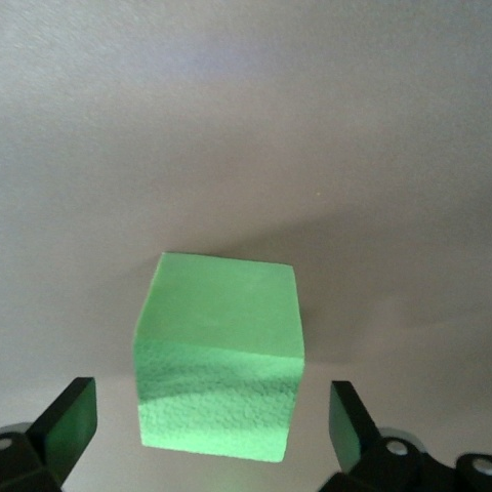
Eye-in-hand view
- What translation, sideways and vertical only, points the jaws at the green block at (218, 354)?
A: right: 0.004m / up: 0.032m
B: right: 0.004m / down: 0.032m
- A
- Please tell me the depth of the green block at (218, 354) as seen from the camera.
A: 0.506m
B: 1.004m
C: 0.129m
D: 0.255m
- C
